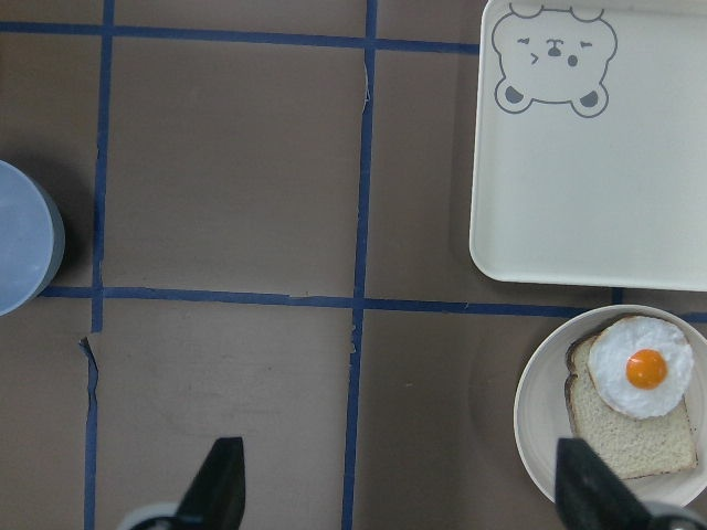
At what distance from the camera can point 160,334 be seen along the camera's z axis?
474 millimetres

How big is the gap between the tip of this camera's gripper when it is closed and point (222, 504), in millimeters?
58

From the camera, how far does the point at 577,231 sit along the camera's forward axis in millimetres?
474

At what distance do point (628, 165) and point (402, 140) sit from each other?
0.21 metres

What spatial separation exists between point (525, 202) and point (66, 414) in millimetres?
468

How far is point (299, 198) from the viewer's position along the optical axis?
0.47 metres

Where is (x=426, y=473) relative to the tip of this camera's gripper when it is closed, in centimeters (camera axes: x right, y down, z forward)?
(5.4, 13.6, 32.0)

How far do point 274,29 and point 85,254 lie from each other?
10.66 inches

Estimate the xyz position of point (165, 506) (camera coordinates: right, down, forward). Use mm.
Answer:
(-179, 223, 477)

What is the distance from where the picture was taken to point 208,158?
18.57 inches

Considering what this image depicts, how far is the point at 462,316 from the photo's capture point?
18.78 inches

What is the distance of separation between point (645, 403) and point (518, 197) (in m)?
0.21

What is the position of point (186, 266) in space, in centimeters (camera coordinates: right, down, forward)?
(-15.7, 0.0, 47.3)

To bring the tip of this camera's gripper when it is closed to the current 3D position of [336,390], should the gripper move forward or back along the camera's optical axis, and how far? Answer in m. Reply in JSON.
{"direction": "forward", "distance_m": 0.317}

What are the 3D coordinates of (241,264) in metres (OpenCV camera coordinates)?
(-0.106, -0.002, 0.474)

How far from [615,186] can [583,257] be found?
0.07 meters

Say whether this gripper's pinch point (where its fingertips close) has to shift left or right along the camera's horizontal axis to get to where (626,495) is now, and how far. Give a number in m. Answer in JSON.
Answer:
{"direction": "right", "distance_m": 0.048}

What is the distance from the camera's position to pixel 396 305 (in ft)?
1.56

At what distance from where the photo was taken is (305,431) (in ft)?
1.57

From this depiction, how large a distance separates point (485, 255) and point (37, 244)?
0.41 m

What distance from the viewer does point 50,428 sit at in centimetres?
47.5

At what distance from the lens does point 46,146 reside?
1.541 feet
